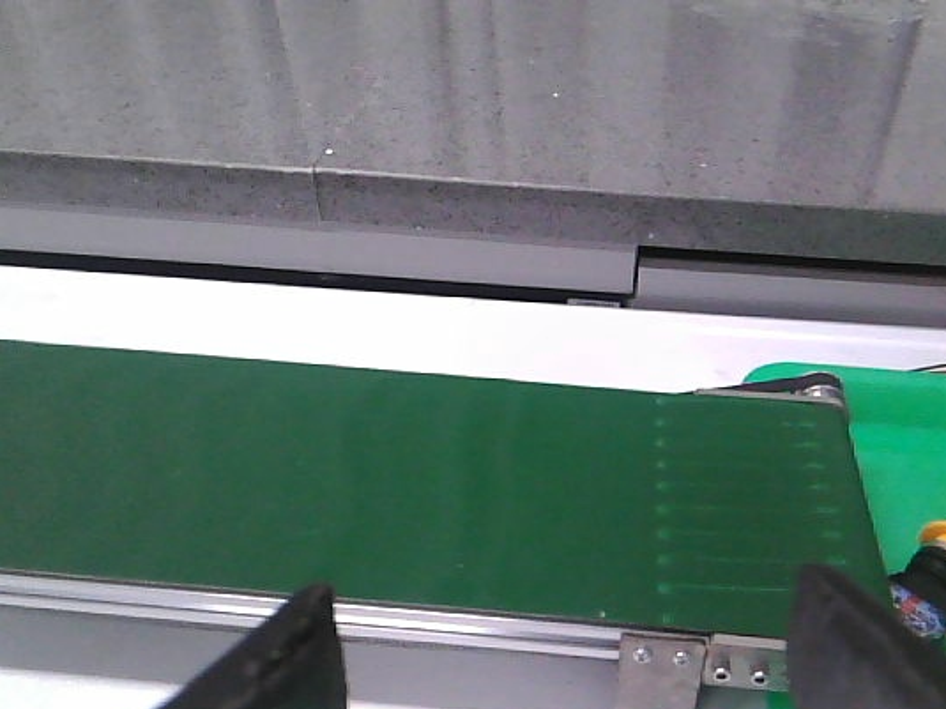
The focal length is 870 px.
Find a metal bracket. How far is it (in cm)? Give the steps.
Location: (658, 667)
Opposite edges: (617, 681), (698, 688)
Apparent span = √((698 - 617)² + (688 - 681)²) = 81 px
True span ≈ 3.3 cm
Depth = focal length · true span / apparent span = 870 · 3.3 / 81 = 35.4 cm
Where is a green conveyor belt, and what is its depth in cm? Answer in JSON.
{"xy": [529, 499], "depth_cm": 40.0}
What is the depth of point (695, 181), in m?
0.596
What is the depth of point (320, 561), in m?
0.369
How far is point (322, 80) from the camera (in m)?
0.713
